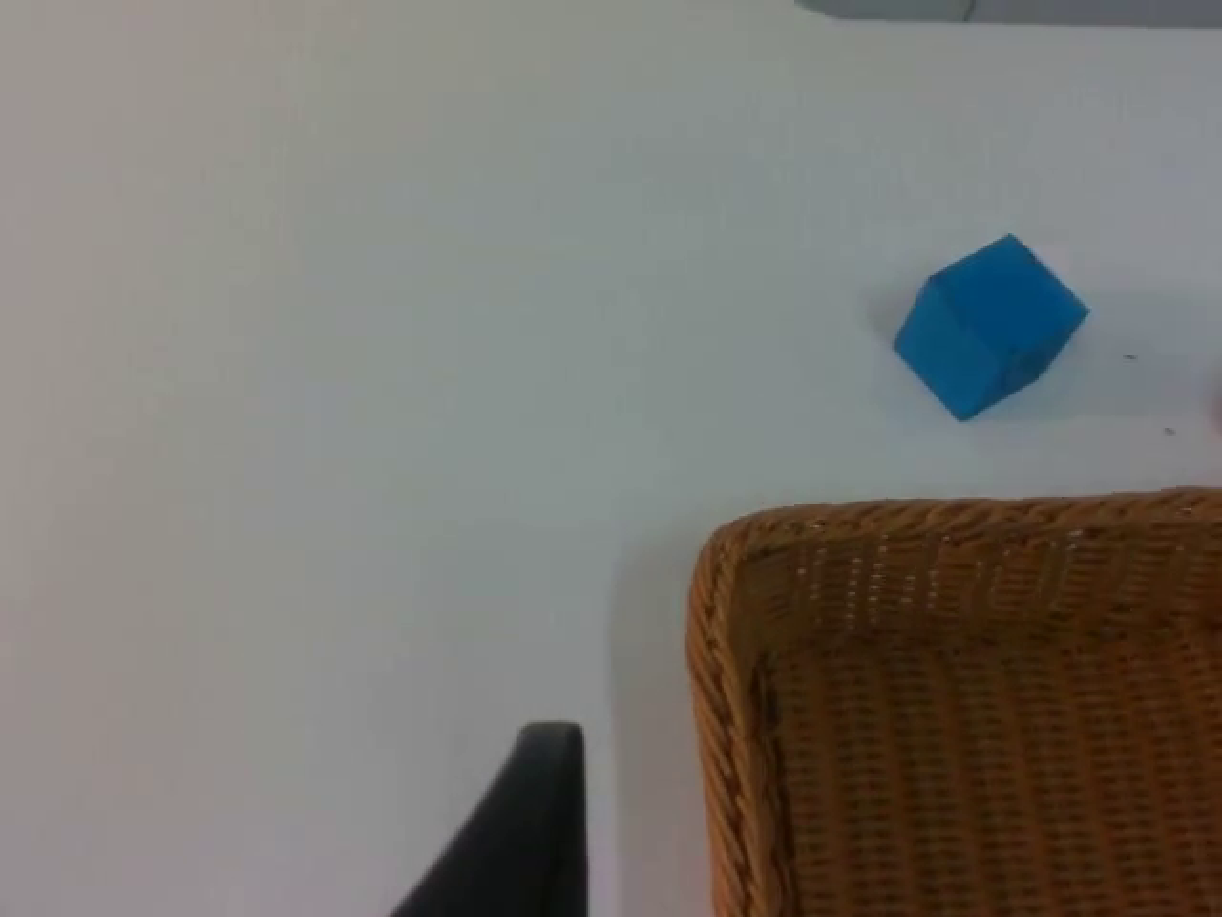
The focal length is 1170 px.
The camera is 41.0 centimeters above the table.
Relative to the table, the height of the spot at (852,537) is 5.8 centimeters.
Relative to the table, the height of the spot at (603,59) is 0.0 centimeters.
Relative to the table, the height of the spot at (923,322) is 2.8 centimeters.
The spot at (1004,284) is 4.8 centimeters above the table.
